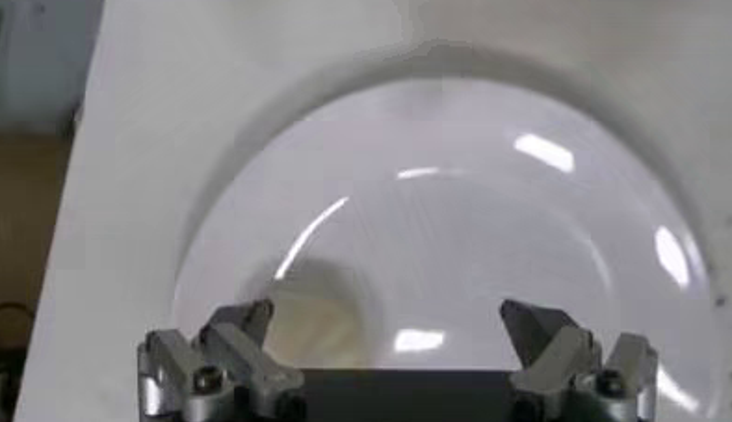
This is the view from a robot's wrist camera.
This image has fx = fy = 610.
From the viewpoint of this shot, is the baozi @ (316, 322) under 60 cm away?

yes

Tell me the distance from the viewpoint to the spot at pixel (573, 136). Report lengths in cm. No need to be exact.

I'd estimate 35 cm.

Estimate the camera's range to the spot at pixel (511, 4). Report lengths in cm. No need to be exact.

The depth is 37 cm.

For this image, determine the depth of the spot at pixel (539, 212). Report lengths in cm. No need to be exact.

36 cm from the camera.

Is the spot at pixel (10, 227) more than 260 cm from where the picture was taken?

no

depth from camera for the spot at pixel (311, 60)
Report lengths in cm. No need to be exact.

It's 36 cm away.

Depth to the spot at pixel (296, 296), please. Report lengths in cm. No need to be exact.

Around 35 cm.

Report the depth value at the spot at pixel (244, 155). Report lengths in cm. No need to be exact.

Estimated at 36 cm.

